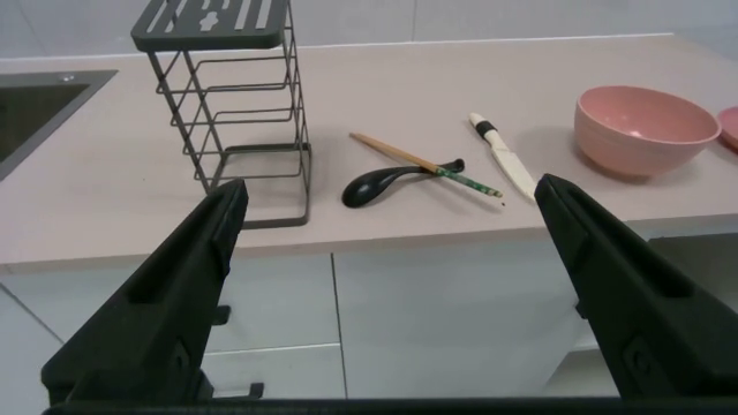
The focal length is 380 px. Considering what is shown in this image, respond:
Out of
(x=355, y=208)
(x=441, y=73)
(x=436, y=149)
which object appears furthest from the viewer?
(x=441, y=73)

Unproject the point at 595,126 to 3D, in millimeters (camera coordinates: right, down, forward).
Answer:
(263, -101, 437)

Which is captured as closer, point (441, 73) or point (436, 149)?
point (436, 149)

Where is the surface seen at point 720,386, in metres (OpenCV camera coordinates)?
(0.060, 0.029, 0.064)

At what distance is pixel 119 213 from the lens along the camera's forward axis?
0.425 m

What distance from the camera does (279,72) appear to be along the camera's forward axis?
726 millimetres

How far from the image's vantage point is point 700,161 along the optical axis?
49.9 cm

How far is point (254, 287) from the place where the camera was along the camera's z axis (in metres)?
0.447

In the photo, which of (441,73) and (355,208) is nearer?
(355,208)

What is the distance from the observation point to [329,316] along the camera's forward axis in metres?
0.500

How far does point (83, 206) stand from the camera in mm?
434

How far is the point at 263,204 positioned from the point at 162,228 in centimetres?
11.0

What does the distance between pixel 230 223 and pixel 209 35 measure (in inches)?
9.00

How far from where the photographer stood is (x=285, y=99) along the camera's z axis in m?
0.639

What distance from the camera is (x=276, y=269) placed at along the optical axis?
42.7 centimetres

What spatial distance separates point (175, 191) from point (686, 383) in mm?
483

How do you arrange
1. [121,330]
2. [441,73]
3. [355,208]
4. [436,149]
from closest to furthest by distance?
[121,330] → [355,208] → [436,149] → [441,73]

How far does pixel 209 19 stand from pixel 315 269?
26.4cm

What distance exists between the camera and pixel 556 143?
53.1 centimetres

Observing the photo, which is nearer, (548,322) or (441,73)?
(548,322)

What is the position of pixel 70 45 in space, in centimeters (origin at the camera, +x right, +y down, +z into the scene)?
(-61.7, -34.7, 77.9)

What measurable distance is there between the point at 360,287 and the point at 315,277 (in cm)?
5.8

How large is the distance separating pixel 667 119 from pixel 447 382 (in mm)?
531
